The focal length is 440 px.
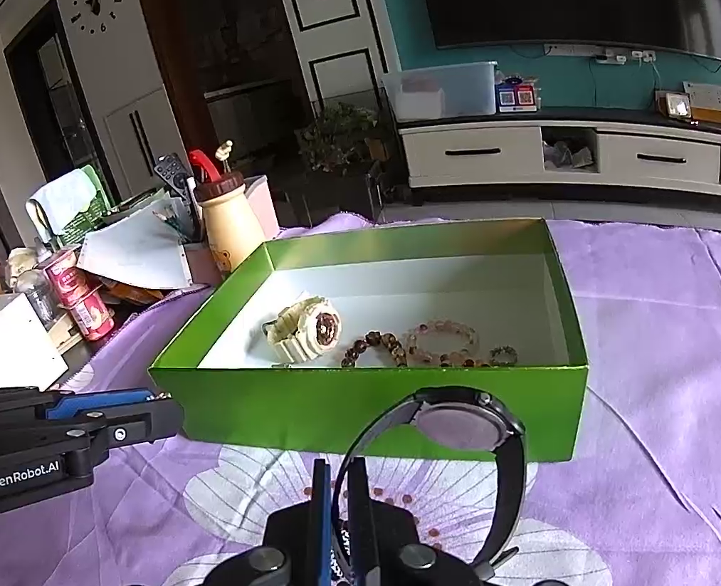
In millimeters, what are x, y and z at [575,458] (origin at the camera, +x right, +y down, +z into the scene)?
(130, 94, 225)

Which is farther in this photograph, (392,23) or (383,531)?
(392,23)

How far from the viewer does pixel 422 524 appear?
8.33 inches

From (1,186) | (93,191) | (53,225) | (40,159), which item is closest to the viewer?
(53,225)

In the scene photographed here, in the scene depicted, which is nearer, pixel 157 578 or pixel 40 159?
pixel 157 578

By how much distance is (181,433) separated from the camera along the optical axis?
1.034 feet

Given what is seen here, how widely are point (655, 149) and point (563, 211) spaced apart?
523 mm

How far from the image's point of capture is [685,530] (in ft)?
0.53

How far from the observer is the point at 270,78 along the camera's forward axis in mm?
3625

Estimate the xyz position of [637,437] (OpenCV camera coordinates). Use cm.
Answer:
(17.6, 8.3, 22.5)

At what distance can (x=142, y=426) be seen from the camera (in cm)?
16.8

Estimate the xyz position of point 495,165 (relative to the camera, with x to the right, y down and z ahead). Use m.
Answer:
(0.571, -0.557, 1.766)

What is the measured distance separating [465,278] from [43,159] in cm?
405.9

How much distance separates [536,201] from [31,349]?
1860mm

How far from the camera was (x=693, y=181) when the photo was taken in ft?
4.73

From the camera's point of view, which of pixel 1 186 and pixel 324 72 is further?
pixel 1 186

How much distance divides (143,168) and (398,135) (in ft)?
6.25

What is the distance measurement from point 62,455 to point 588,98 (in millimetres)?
2224

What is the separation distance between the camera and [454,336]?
35.5 cm

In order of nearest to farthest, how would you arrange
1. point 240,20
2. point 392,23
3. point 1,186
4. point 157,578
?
point 157,578 → point 392,23 → point 1,186 → point 240,20

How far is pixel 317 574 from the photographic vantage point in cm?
7.1

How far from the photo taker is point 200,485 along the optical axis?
264 mm

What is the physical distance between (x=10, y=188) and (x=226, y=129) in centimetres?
195.0
